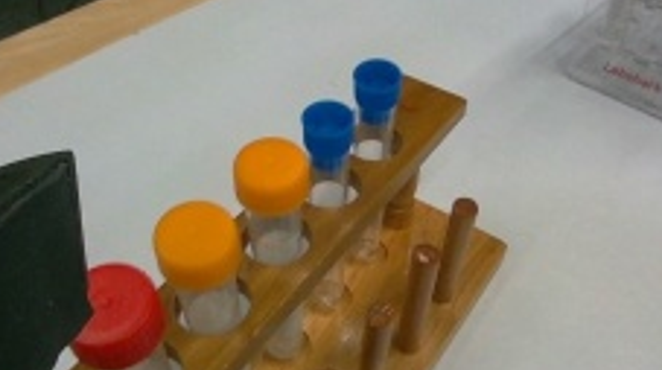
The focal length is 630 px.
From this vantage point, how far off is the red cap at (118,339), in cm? 13.6 centimetres.
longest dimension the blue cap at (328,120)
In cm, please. 2.1 centimetres.
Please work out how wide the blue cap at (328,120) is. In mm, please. 14 millimetres.
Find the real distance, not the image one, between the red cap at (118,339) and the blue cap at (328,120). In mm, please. 90 millimetres.
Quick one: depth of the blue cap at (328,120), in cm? 19.5 centimetres.
